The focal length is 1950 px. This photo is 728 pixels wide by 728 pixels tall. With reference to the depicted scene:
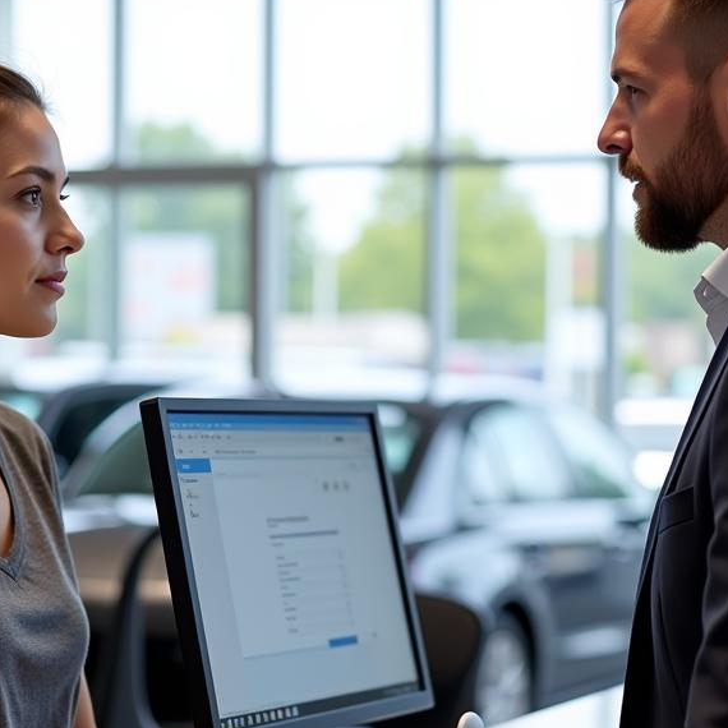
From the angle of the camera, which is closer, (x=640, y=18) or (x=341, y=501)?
(x=640, y=18)

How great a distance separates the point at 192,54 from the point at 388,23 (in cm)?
118

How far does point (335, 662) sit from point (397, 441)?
4330 millimetres

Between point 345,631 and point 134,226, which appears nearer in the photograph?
point 345,631

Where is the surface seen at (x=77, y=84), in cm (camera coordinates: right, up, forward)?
(-168, 164, 1145)

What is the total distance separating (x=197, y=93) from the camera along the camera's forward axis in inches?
442

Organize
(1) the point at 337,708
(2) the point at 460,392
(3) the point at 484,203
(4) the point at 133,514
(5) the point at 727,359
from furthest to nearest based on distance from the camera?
(3) the point at 484,203 > (2) the point at 460,392 > (4) the point at 133,514 > (1) the point at 337,708 > (5) the point at 727,359

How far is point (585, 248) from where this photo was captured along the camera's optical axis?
10.7 meters

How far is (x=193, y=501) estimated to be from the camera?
2139 millimetres

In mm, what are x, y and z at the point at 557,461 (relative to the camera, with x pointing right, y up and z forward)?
(742, -375, 7515)

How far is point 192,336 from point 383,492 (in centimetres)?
892

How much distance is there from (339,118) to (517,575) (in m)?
4.80

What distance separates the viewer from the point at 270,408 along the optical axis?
233cm

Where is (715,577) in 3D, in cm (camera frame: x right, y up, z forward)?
(30, -18, 166)

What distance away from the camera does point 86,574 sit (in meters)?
5.04

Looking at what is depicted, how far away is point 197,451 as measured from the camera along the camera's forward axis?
7.14ft

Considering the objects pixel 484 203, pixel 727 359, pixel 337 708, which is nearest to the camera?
pixel 727 359

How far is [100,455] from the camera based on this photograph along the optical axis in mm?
6615

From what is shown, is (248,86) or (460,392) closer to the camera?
(460,392)

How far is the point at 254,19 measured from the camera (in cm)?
1103

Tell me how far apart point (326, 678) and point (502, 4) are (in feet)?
28.5

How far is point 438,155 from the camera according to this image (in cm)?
1081

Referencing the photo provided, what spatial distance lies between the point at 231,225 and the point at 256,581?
9130 mm
